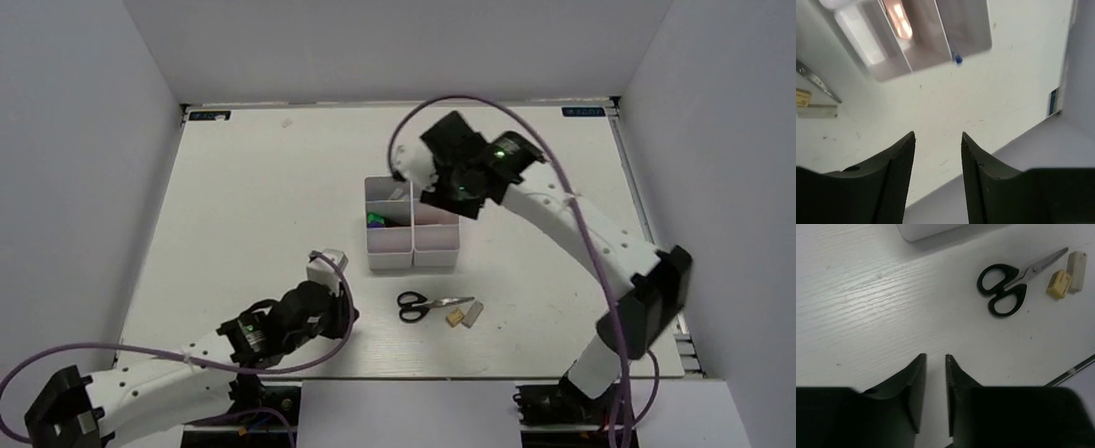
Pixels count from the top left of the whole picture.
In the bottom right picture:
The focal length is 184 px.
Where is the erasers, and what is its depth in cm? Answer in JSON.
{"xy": [1059, 284], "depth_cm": 23.8}
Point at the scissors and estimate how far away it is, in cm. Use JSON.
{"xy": [1003, 284], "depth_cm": 22.3}
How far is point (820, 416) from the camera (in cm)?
3.3
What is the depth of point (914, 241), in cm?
20.0
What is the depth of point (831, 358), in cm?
17.7
